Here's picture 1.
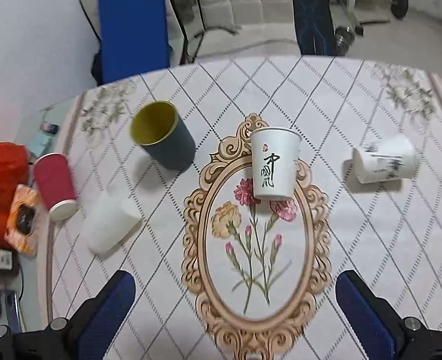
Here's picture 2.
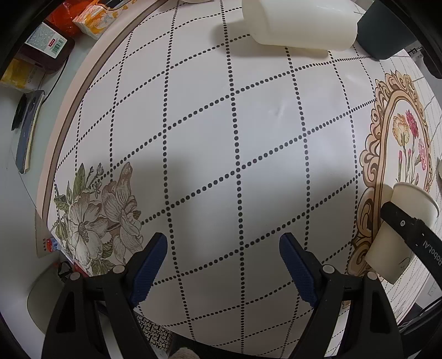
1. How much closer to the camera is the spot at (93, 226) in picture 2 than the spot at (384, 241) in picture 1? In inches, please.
1.6 inches
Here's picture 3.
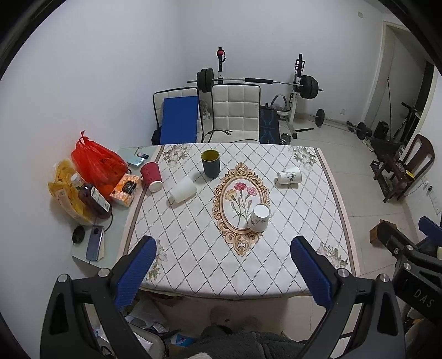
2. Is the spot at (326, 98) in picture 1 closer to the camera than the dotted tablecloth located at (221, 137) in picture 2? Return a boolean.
false
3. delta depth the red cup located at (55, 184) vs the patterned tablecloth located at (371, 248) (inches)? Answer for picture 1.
around 3.5 inches
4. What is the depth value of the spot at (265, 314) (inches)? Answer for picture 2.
around 10.6 inches
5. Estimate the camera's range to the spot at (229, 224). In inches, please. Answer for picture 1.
around 14.7 inches
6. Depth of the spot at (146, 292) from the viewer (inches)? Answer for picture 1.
around 14.2 inches
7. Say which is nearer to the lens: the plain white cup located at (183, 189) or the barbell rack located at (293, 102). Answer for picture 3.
the plain white cup
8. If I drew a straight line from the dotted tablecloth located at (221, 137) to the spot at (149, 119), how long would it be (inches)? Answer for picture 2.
around 5.1 inches
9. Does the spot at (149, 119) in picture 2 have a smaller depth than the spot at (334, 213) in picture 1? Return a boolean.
true
